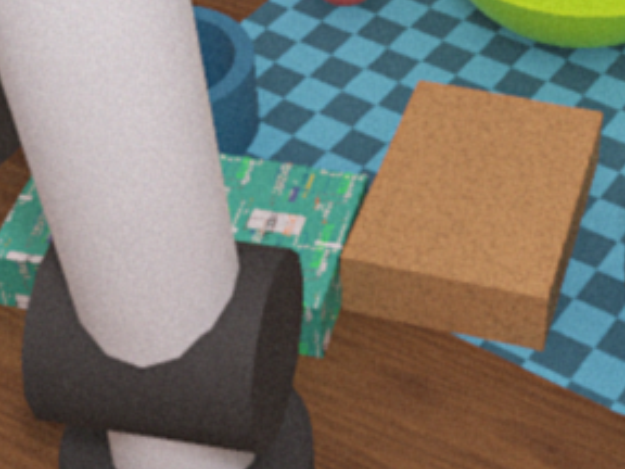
what is distance between the point at (330, 335) and the box at (474, 216)
Report lengths in millimetres. A rough figure will do. Number only.
Answer:
92
Say how far the point at (270, 250) is from the point at (252, 357). Report lengths in millimetres. A rough figure will do. Number only.
Answer:
50
please estimate depth for the box at (474, 216)
Report lengths in millimetres. A rough figure will do. Number only.
Answer:
773
is the point at (228, 361) further away than 400mm from cam
Answer:
Yes
I need to know: is the point at (346, 246) over 300mm from the camera?
Answer:
Yes
How far off is the point at (330, 335) from whoever took this picture? Report lengths in millimetres. A rough figure will do. Number only.
Answer:
774
What distance is the point at (476, 311) from the camera at? Report lengths in millimetres. A rough figure will do. Number only.
Answer:
754
